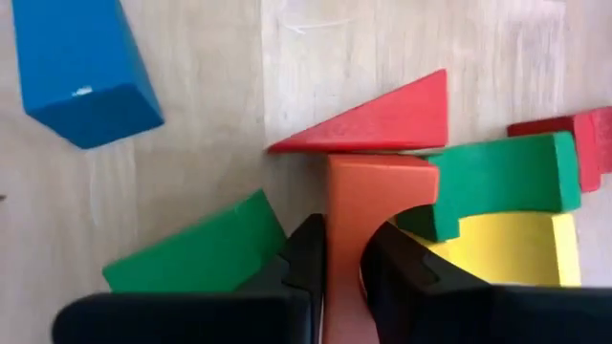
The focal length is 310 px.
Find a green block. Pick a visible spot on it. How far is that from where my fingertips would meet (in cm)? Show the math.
Where the fingertips would meet: at (337, 226), depth ≈ 10.9 cm
Green block: at (509, 175), depth ≈ 11.9 cm
Forward = object depth - fingertip depth = 11.9 - 10.9 = 1.0 cm
Right of the fingertips ≈ 6.8 cm
Down from the fingertips ≈ -1.8 cm
Straight-line distance = sqrt(forward^2 + right^2 + down^2) = sqrt(1.0^2 + 6.8^2 + (-1.8)^2) = 7.1 cm
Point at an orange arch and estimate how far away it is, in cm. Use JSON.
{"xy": [381, 184], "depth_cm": 8.3}
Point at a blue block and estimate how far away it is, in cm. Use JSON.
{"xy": [88, 95], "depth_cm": 8.8}
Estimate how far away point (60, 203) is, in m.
0.107
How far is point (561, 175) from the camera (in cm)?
11.0
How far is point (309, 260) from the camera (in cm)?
7.0
